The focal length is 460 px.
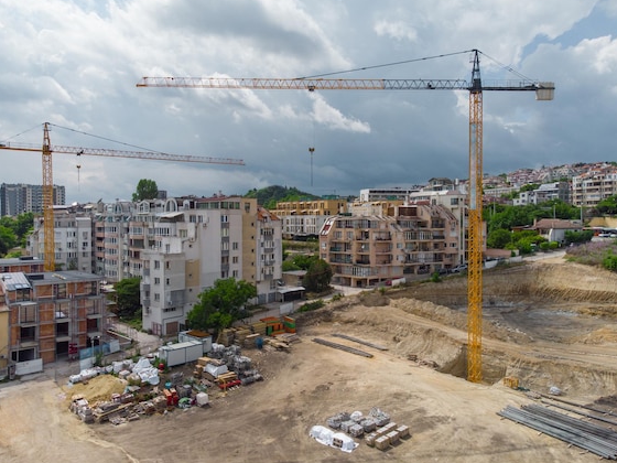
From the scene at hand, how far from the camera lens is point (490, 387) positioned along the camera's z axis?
3659 centimetres

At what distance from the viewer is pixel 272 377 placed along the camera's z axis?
127 ft

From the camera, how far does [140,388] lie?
115 ft

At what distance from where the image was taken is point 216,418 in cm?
3130

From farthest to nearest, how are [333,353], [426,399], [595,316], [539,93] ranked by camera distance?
1. [595,316]
2. [539,93]
3. [333,353]
4. [426,399]

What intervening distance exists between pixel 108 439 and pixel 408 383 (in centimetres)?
2144

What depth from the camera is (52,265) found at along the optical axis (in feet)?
244

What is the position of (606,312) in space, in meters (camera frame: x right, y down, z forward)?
(41.97, 11.42, 65.46)

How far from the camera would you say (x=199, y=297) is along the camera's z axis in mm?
49167

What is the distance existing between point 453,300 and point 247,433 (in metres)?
51.8

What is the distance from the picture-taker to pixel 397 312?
58.1 metres

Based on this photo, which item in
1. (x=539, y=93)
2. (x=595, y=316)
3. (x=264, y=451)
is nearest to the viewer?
(x=264, y=451)

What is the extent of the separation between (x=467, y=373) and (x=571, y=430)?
15.4 m

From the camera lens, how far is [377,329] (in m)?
53.5

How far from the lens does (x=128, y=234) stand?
72129mm

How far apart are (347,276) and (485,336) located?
2979 centimetres

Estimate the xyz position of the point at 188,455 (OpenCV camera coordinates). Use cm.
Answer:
(-678, 1272, 2640)

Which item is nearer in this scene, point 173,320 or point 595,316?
point 173,320

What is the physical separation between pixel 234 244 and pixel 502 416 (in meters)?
37.8

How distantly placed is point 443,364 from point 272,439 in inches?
855

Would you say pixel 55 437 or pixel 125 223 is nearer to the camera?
pixel 55 437

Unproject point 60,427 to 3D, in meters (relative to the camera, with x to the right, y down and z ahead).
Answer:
(-16.02, 12.61, 29.97)

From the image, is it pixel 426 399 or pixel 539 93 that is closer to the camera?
pixel 426 399
